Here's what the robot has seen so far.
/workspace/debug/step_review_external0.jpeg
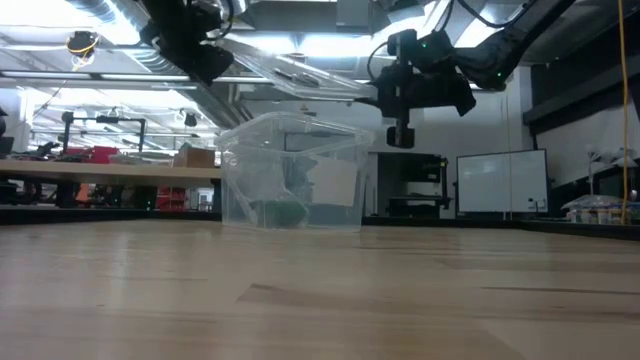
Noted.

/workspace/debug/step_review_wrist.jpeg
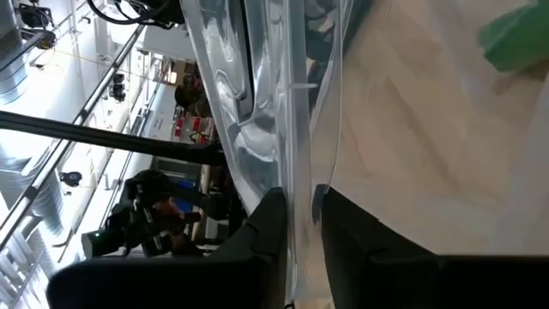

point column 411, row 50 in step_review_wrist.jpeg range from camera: 36.4 cm
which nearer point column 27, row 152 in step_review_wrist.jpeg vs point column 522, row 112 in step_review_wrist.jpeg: point column 522, row 112 in step_review_wrist.jpeg
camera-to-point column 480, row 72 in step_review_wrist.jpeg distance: 26.5 cm
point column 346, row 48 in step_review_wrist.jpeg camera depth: 54.1 cm
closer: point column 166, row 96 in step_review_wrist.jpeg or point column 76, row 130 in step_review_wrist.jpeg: point column 76, row 130 in step_review_wrist.jpeg
